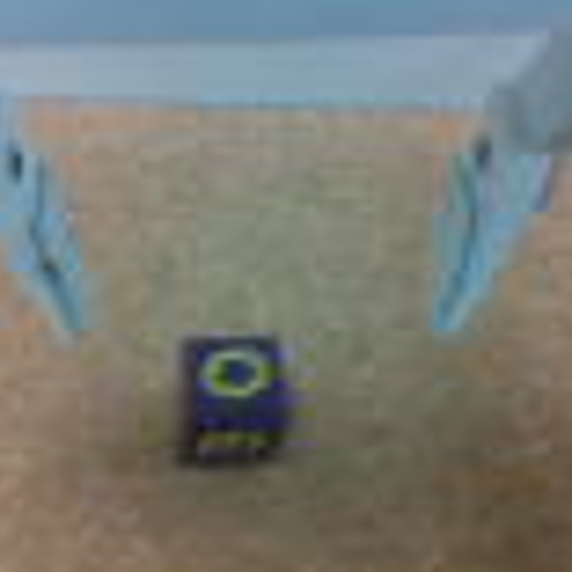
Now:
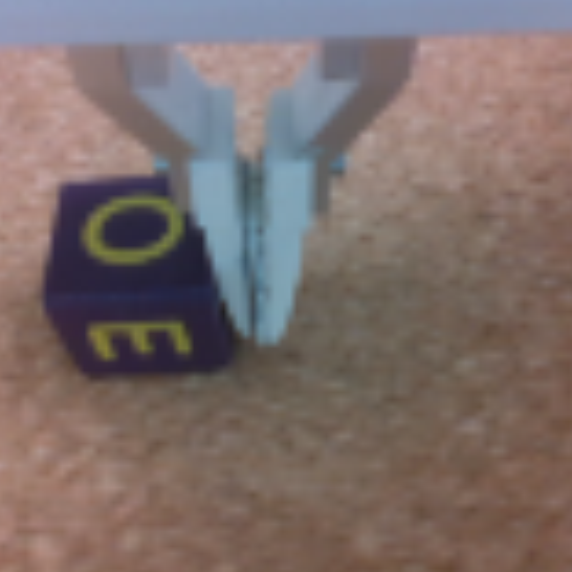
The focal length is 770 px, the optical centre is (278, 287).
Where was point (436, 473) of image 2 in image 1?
[369, 519]
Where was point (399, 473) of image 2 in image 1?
[348, 520]
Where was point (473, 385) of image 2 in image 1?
[383, 462]
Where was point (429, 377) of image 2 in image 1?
[358, 459]
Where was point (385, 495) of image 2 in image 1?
[341, 535]
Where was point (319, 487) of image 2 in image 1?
[302, 533]
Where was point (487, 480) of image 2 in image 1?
[398, 521]
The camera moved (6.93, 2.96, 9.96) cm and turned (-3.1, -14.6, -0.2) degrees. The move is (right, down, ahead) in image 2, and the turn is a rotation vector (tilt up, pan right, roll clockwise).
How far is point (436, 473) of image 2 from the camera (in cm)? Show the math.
Same point in image 1: (369, 519)
Lens distortion: small
With the camera's turn undone = (369, 519) rotated by (3.1, 14.6, 0.2) degrees = (575, 488)
Disparity in x = 575 - 436 = 139 px
Pixels from centre = 575 - 278 = 297 px
Depth = (focal length * move right - pixels from centre * move ahead) / disparity = (770 * 6.93 - 297 * 9.96) / 139 = (5336.1 - 2958.12) / 139 = 2377.98 / 139 = 17.1 cm
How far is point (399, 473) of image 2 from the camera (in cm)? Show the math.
Same point in image 1: (348, 520)
Lens distortion: small
With the camera's turn undone = (348, 520) rotated by (3.1, 14.6, 0.2) degrees = (552, 488)
Disparity in x = 552 - 399 = 153 px
Pixels from centre = 552 - 278 = 274 px
Depth = (focal length * move right - pixels from centre * move ahead) / disparity = (770 * 6.93 - 274 * 9.96) / 153 = (5336.1 - 2729.04) / 153 = 2607.06 / 153 = 17.0 cm
